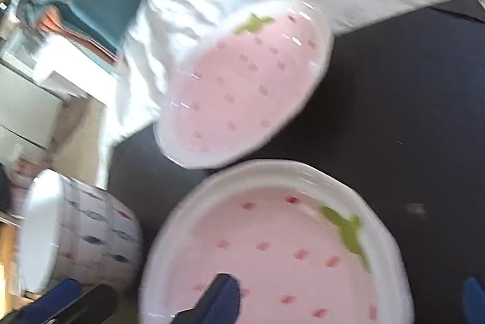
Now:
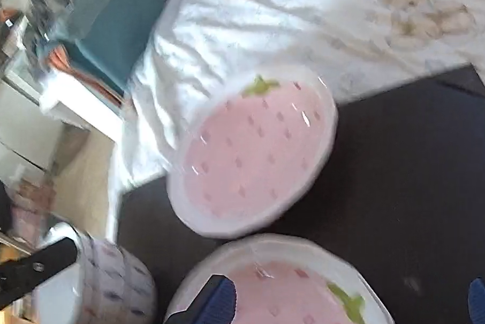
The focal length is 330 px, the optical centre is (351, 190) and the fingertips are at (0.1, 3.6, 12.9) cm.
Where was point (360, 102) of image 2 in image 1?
[358, 31]
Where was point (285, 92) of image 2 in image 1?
[279, 26]
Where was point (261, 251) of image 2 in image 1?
[249, 178]
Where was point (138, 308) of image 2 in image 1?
[121, 254]
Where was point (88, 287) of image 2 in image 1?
[65, 229]
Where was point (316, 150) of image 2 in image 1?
[310, 75]
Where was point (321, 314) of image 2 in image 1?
[315, 245]
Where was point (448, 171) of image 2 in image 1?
[452, 93]
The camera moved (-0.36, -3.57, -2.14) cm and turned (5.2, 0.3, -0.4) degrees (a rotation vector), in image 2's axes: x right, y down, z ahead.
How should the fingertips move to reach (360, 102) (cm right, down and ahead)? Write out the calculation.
In image 1: (358, 31)
Lens distortion: too large to triangulate
Depth by eye ≈ 32.3 cm
Right of the camera ≈ 0.9 cm
Down from the camera ≈ -8.8 cm
From the fingertips = (right, down, depth) − fingertips = (0.9, -8.8, 32.3) − (0.1, 3.6, 12.9) = (0.8, -12.4, 19.4) cm
Is that point where the fingertips would close? no
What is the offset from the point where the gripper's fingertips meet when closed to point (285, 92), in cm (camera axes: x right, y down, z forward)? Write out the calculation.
In image 1: (279, 26)
Lens distortion: too large to triangulate
Depth by eye ≈ 34.4 cm
Right of the camera ≈ -7.2 cm
Down from the camera ≈ -10.6 cm
From the fingertips = (right, down, depth) − fingertips = (-7.2, -10.6, 34.4) − (0.1, 3.6, 12.9) = (-7.3, -14.2, 21.5) cm
Is that point where the fingertips would close? no
